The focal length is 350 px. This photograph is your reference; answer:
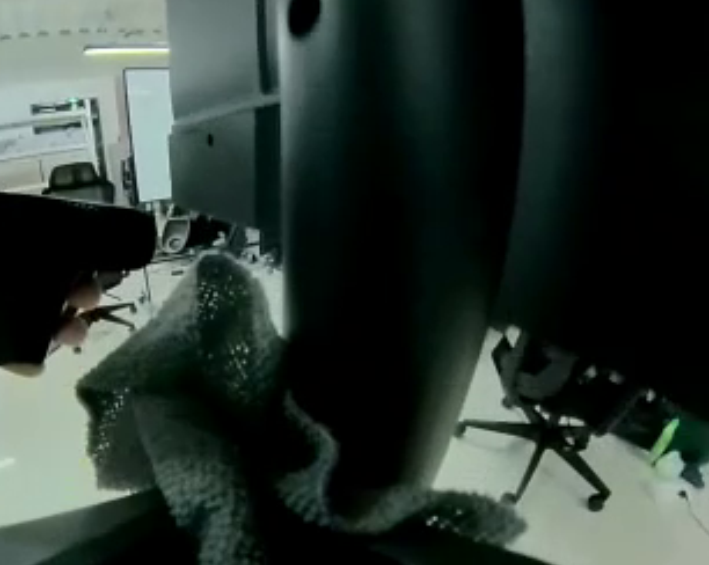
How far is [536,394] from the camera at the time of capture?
1075mm

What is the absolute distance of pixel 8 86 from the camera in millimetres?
2601

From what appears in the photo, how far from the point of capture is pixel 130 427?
84mm

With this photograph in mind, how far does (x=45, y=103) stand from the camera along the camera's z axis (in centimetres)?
299.8

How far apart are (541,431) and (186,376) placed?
5.127 feet

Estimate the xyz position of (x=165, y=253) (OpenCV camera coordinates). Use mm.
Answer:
(-2059, -358, 3502)

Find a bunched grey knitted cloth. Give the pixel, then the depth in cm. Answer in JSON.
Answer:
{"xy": [216, 413], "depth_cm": 9.2}

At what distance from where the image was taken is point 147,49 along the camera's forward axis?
323.0 centimetres

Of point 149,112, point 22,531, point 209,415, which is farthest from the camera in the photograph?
point 149,112

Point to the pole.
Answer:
(378,181)

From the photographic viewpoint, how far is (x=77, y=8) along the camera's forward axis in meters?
2.422

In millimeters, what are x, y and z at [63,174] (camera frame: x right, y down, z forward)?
(-1856, -787, 1750)

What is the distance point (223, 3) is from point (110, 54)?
4511 mm

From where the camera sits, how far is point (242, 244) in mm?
3610

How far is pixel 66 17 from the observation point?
250.1cm

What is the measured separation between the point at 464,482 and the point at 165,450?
1441 millimetres

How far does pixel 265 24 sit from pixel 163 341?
0.308 metres

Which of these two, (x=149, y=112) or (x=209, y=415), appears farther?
(x=149, y=112)

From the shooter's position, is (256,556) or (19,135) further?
(19,135)
